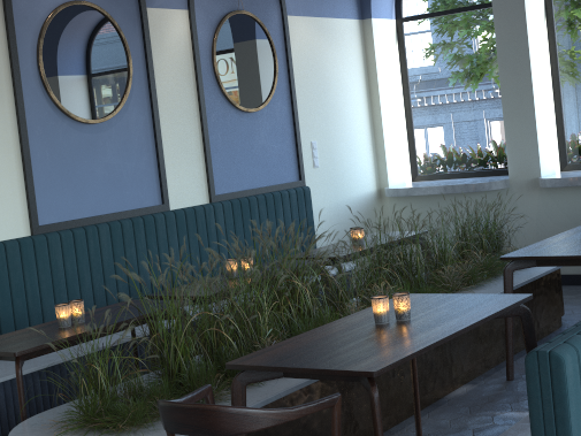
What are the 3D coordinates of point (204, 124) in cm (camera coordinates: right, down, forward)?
(-68, -74, 806)

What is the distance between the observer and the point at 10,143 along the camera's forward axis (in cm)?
659

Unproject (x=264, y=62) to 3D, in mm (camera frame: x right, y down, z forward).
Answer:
(-226, -1335, 8740)

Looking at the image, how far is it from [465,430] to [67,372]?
2.42m

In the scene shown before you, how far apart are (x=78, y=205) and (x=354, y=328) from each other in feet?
10.3

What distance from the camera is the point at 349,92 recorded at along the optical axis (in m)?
9.83

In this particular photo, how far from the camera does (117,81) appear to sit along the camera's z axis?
24.1 ft

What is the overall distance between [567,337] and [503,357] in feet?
12.4

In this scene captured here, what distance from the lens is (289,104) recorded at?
9.03 m

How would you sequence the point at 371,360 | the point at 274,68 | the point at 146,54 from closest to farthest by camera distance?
the point at 371,360 → the point at 146,54 → the point at 274,68

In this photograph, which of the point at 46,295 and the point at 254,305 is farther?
the point at 46,295

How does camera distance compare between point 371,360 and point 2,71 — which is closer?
point 371,360

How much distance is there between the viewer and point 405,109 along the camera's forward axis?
10468 millimetres

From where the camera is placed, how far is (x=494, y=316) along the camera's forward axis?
14.6 ft

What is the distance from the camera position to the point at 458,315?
447 centimetres

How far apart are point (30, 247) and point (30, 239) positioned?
52 mm

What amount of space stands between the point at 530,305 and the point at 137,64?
332 centimetres

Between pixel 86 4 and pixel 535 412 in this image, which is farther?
pixel 86 4

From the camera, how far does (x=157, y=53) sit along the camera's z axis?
770 cm

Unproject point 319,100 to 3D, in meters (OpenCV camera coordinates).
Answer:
(0.27, -1.09, 9.41)

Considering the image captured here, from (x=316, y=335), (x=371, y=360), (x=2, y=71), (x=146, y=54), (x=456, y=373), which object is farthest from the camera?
(x=146, y=54)

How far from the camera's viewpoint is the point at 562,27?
30.8ft

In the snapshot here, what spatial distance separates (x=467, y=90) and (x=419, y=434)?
547cm
